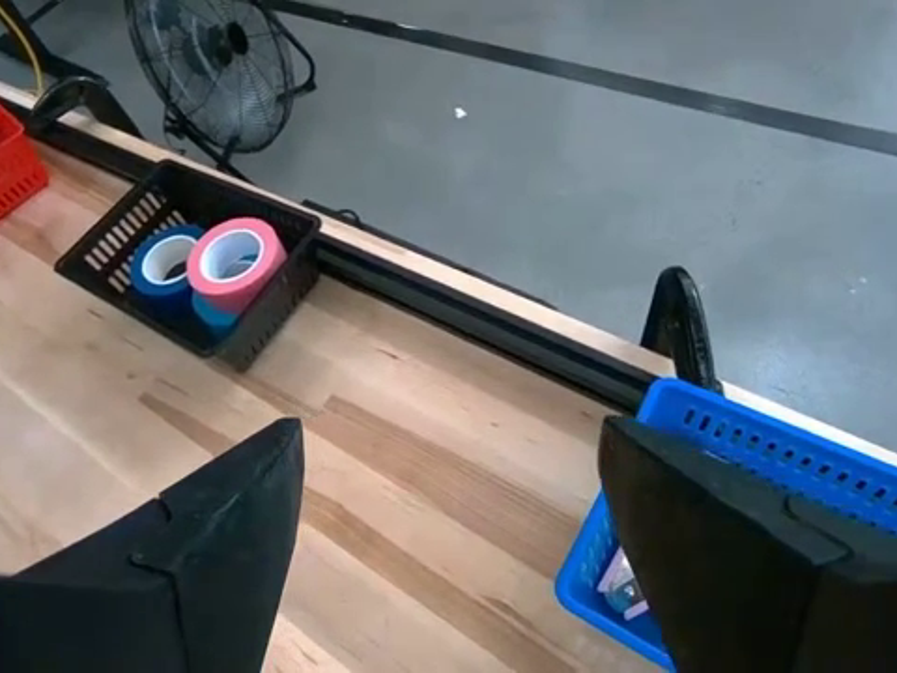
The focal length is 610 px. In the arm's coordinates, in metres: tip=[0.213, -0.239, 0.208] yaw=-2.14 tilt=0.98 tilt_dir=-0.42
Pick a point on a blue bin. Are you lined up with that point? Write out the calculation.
Blue bin: at (823, 470)
Going straight down, the gripper lands at: (527, 633)
Error right in the picture ≈ 0.135 m
Error up in the picture ≈ 0.053 m
Picture right, in the arm's axes = (cos(yaw), sin(yaw)) = (cos(-2.14), sin(-2.14)) = (-0.539, -0.842)
Picture up, in the arm's axes = (-sin(yaw), cos(yaw)) = (0.842, -0.539)
Move = error right × picture right + error up × picture up = 0.135 × (-0.539, -0.842) + 0.053 × (0.842, -0.539) = (-0.028, -0.142) m
Target = tip + move = (0.213, -0.239) + (-0.028, -0.142) = (0.185, -0.381) m
Distance to move = √((-0.028)² + (-0.142)²) = 0.145 m
Lined up (within 0.02 m)? 0.145 ≥ 0.02, so no
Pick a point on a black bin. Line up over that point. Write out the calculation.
Black bin: at (182, 197)
Going straight down, the gripper lands at: (527, 633)
Error right in the picture ≈ -0.222 m
Error up in the picture ≈ 0.298 m
Picture right, in the arm's axes = (cos(yaw), sin(yaw)) = (cos(-2.14), sin(-2.14)) = (-0.539, -0.842)
Picture up, in the arm's axes = (-sin(yaw), cos(yaw)) = (0.842, -0.539)
Move = error right × picture right + error up × picture up = -0.222 × (-0.539, -0.842) + 0.298 × (0.842, -0.539) = (0.371, 0.026) m
Target = tip + move = (0.213, -0.239) + (0.371, 0.026) = (0.584, -0.213) m
Distance to move = √(0.371² + 0.026²) = 0.372 m
Lined up before the move (within 0.02 m)? 0.372 ≥ 0.02, so no
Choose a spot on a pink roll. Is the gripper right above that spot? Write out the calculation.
Pink roll: at (236, 258)
Going straight down, the gripper lands at: (527, 633)
Error right in the picture ≈ -0.161 m
Error up in the picture ≈ 0.220 m
Picture right, in the arm's axes = (cos(yaw), sin(yaw)) = (cos(-2.14), sin(-2.14)) = (-0.539, -0.842)
Picture up, in the arm's axes = (-sin(yaw), cos(yaw)) = (0.842, -0.539)
Move = error right × picture right + error up × picture up = -0.161 × (-0.539, -0.842) + 0.220 × (0.842, -0.539) = (0.272, 0.017) m
Target = tip + move = (0.213, -0.239) + (0.272, 0.017) = (0.485, -0.222) m
Distance to move = √(0.272² + 0.017²) = 0.273 m
Lined up (within 0.02 m)? 0.273 ≥ 0.02, so no
